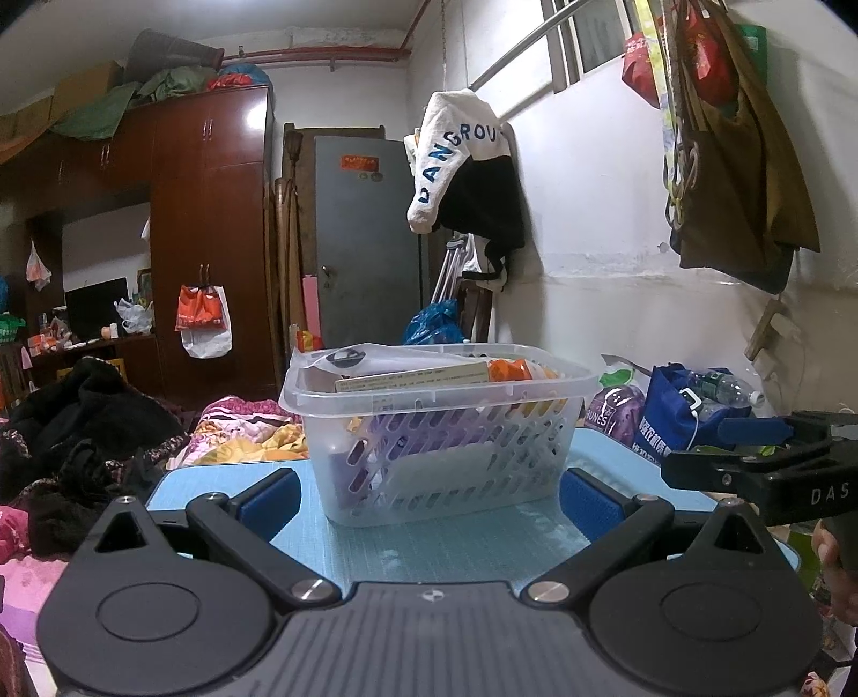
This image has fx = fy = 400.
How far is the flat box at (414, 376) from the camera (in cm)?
33.2
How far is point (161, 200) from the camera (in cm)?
185.1
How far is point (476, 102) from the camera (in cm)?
129.0
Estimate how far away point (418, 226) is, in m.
1.327
